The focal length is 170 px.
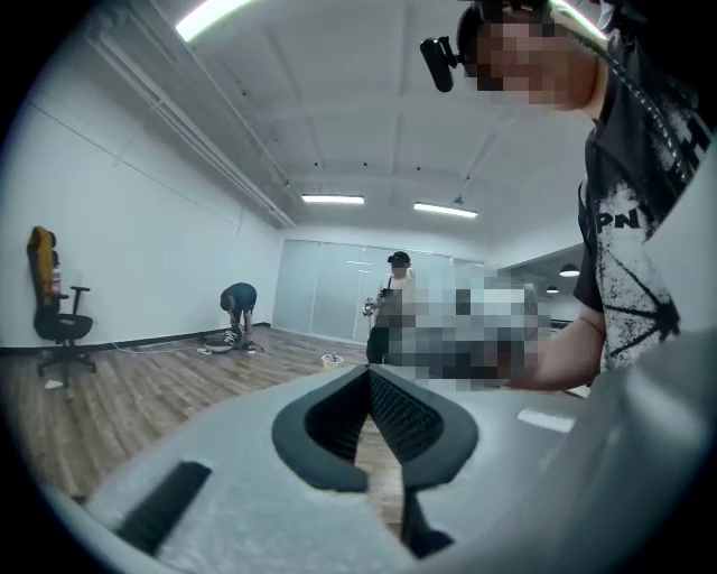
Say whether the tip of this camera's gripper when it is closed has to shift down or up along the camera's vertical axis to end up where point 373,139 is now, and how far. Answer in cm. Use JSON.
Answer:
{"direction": "up", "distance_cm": 263.0}

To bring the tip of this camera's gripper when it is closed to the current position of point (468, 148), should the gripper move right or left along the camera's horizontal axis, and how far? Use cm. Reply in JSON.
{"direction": "right", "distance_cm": 186.2}

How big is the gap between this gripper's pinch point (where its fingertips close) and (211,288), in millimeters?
3682

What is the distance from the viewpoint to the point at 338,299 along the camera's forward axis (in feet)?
13.45

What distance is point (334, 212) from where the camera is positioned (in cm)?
439.9

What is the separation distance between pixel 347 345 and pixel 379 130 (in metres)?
4.35

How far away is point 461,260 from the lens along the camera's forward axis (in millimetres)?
4014

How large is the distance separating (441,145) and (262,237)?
437.2 cm

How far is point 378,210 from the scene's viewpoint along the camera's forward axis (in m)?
4.32

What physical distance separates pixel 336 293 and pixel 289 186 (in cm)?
255.4

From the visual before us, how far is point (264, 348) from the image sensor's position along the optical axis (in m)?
2.67

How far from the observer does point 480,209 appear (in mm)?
3615

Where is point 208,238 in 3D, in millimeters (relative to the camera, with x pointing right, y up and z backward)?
(-2711, 778, -2330)

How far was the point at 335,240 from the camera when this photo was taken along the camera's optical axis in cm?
429.9

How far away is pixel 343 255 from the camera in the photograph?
13.895 feet

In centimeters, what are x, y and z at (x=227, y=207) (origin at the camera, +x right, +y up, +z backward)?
(-262.4, 144.7, -262.9)

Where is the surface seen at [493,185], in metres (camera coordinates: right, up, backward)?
(2.819, 2.105, -2.854)

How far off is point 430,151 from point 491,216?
100.85 inches

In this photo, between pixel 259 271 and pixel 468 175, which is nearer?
pixel 468 175

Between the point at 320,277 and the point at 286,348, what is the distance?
190.5 centimetres

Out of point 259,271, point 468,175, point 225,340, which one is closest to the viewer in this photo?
point 225,340

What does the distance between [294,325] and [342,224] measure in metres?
2.92

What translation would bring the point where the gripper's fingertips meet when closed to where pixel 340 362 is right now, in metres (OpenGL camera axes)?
(-0.314, -1.002, -1.991)

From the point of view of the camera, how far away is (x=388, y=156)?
288.0cm

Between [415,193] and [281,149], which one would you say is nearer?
[281,149]

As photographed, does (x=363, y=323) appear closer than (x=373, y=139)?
No

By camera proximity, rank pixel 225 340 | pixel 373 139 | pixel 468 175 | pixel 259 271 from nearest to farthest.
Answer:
pixel 225 340 → pixel 373 139 → pixel 468 175 → pixel 259 271
